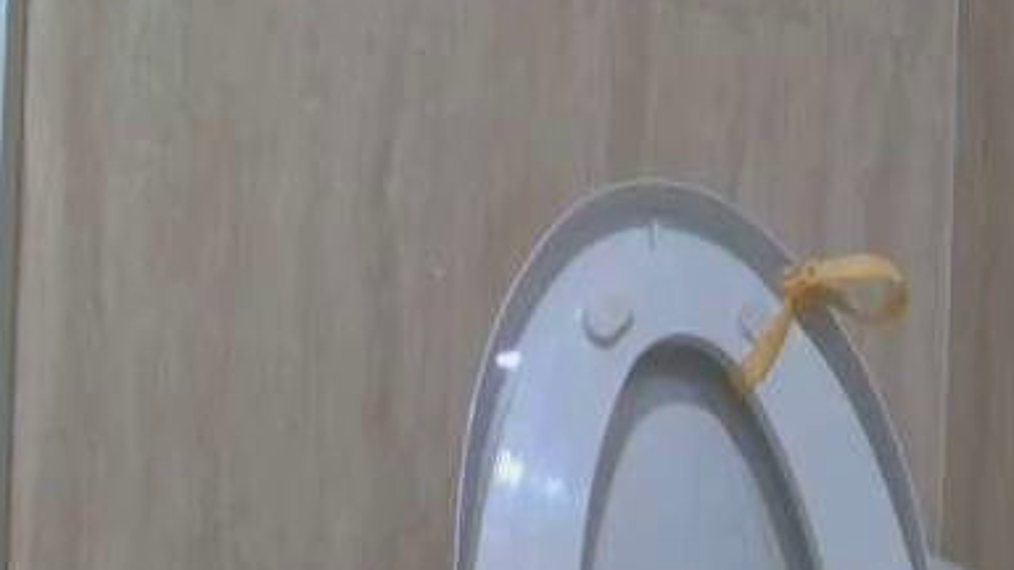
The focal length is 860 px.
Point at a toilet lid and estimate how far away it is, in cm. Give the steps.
Pixel: (645, 502)
Edges: (463, 455), (899, 455)
Span in pixels = 899 - 463 = 436 px
Real span ≈ 36.0 cm
Distance from the camera = focal length · real span / span in pixels = 860 · 36.0 / 436 = 71.0 cm
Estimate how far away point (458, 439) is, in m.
0.966
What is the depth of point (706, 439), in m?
0.732
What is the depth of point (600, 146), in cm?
100.4
